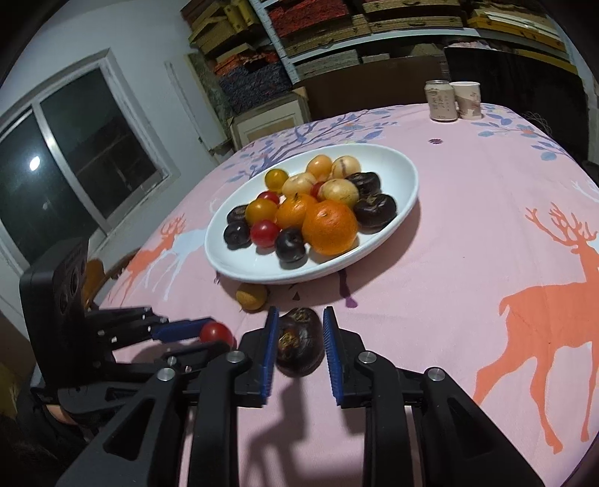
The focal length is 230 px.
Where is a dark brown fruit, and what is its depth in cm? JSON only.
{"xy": [375, 210], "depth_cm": 18.9}
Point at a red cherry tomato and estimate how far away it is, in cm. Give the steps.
Position in the image: (262, 234)
Endpoints: (258, 246), (269, 220)
Size in the image = √((269 − 258)² + (246 − 220)²) = 28 px
Real size ≈ 2.9 cm
Distance from the camera = focal length × real size / size in the image = 230 × 2.9 / 28 = 23.8 cm
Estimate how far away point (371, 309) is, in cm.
16.3
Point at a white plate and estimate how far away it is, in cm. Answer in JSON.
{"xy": [250, 264], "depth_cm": 23.8}
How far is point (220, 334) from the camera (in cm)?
17.0
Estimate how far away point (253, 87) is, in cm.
131.4
